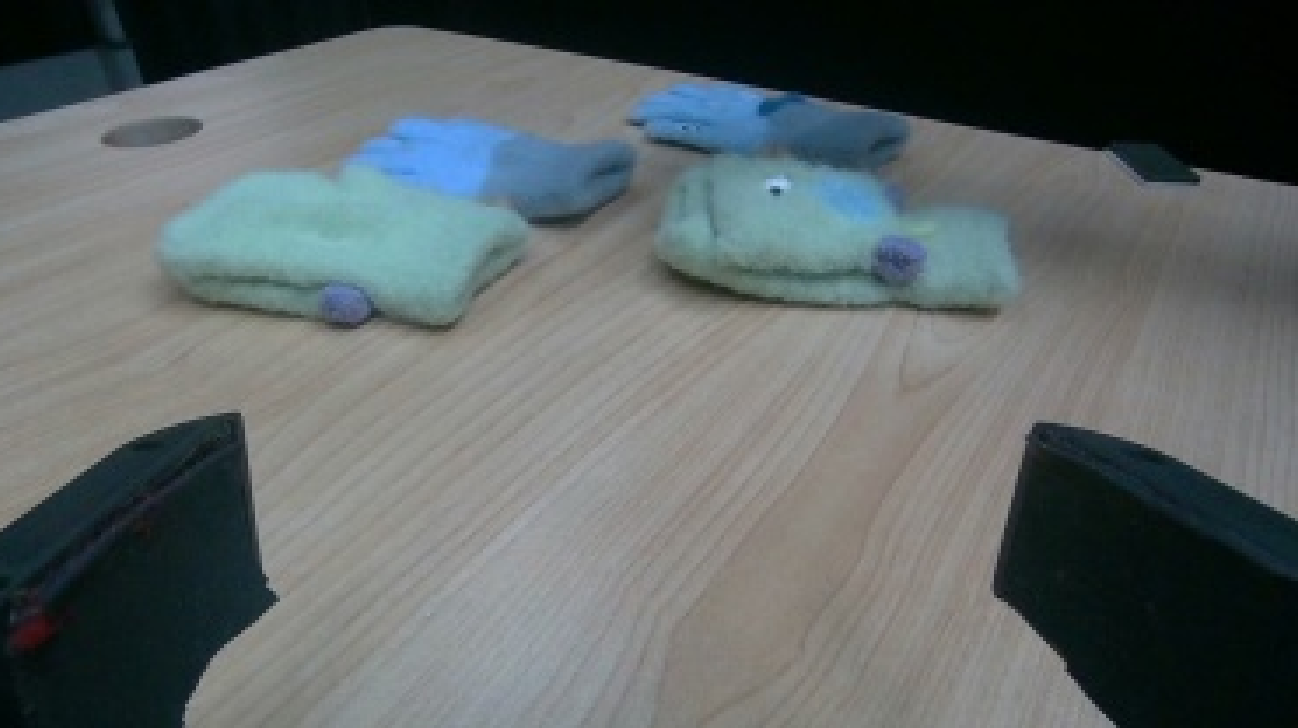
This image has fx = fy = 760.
How far from the camera would you say the fuzzy green glove at x=785, y=229 is, in inches? Digits only.
=> 9.5
Work out how long the fuzzy green glove at x=785, y=229 is. (Unit: inches) Digits only.
=> 4.4
